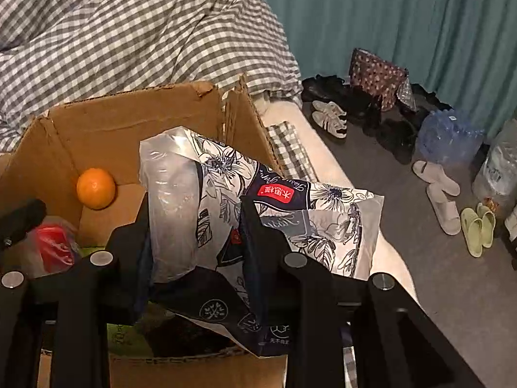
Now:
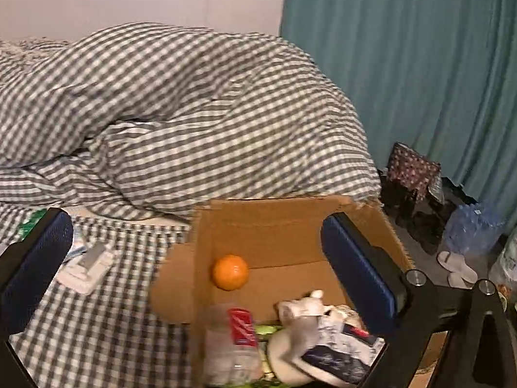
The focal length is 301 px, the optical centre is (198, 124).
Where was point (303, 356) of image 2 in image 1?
hidden
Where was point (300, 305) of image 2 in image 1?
hidden
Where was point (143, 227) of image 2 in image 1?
hidden
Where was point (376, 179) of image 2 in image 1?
[295, 73]
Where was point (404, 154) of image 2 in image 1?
[365, 60]
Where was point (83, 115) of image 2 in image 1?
out of view
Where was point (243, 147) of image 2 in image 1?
[99, 50]
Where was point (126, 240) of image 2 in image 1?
hidden
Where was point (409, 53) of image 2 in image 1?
out of view
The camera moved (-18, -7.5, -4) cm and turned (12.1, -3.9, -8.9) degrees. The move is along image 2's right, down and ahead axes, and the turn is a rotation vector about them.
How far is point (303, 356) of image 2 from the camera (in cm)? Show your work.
Match in image 1: hidden, so can't triangulate
Estimated depth ≈ 21.1 cm
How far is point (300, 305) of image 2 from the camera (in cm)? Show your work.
Match in image 1: hidden, so can't triangulate
Estimated depth ≈ 33.3 cm
